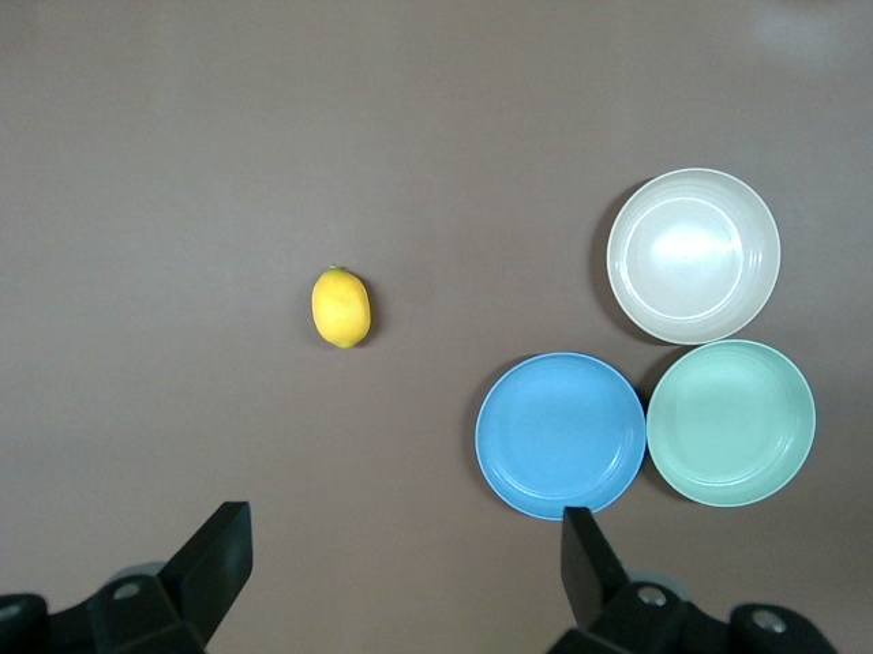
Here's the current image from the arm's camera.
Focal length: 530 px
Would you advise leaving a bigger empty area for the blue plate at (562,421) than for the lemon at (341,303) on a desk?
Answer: yes
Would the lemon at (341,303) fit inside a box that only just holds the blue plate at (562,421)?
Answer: yes
